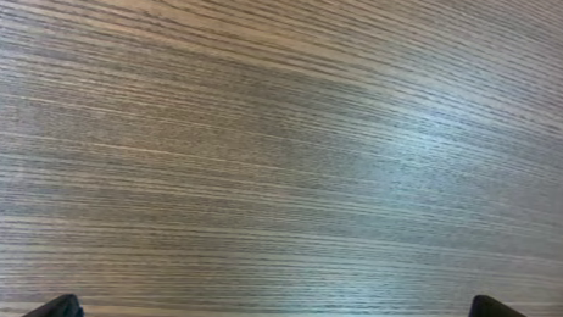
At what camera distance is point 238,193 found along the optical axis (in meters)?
0.192

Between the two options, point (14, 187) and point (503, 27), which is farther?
point (503, 27)

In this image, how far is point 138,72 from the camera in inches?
6.58

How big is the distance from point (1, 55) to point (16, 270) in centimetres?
8.8

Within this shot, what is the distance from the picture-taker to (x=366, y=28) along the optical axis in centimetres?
19.9

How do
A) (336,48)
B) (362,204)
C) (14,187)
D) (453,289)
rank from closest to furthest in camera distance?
(14,187) < (336,48) < (362,204) < (453,289)

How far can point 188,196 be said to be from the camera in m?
0.184

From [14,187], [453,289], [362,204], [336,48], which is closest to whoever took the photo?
[14,187]

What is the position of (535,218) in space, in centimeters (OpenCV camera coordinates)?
(17.4, 4.1, 26.8)

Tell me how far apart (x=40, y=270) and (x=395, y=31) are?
0.661 ft

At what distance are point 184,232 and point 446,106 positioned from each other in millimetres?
158

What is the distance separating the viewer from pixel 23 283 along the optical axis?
0.166 meters

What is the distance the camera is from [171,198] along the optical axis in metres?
0.181

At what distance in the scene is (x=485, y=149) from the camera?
0.240 m

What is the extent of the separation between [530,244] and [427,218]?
0.097m

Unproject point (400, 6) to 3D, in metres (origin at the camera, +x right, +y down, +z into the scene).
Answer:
(0.060, -0.077, 0.203)

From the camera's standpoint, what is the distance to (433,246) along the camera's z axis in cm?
24.1

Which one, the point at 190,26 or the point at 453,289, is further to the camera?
the point at 453,289

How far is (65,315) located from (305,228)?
0.136 meters

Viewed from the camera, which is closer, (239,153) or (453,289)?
(239,153)

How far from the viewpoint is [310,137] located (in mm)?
199

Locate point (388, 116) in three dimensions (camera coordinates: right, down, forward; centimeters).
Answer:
(5.7, -2.2, 21.3)

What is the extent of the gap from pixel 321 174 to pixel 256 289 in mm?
69
